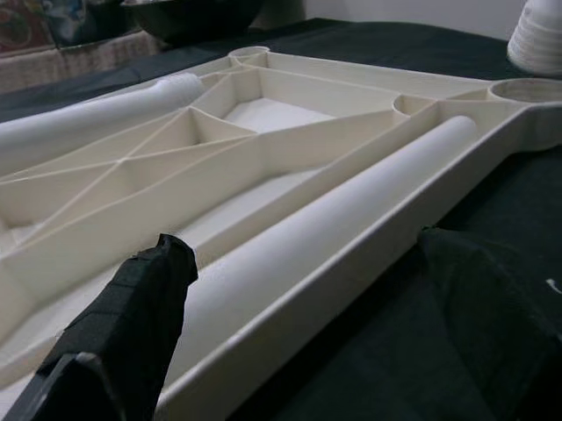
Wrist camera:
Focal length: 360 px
Prompt: Guess how far the surface at x=492, y=356 is from the lens. Measure in cm.
Response: Around 7.0 cm.

Prompt: Guess how far the surface at x=232, y=99 is from the lens. Measure in cm.
Response: Around 38.1 cm.

Prompt: Guess how far the surface at x=333, y=216 is from the lens. Measure in cm.
Response: Around 15.5 cm.

Prompt: Guess how far the surface at x=22, y=233 is from the lens. Measure in cm.
Response: Around 24.0 cm.

Prompt: Guess how far the surface at x=36, y=237 is from the lens. Measure in cm.
Response: Around 18.2 cm.

Prompt: Guess how far the surface at x=151, y=146 is from the lens. Measure in cm.
Response: Around 28.2 cm.

Prompt: The surface at x=151, y=146 from the surface at x=22, y=233, distance? Measure in cm.
Response: Around 10.7 cm.

Prompt: Need depth of the surface at x=412, y=333 from the camera. Measure in cm.
Response: Around 13.8 cm.

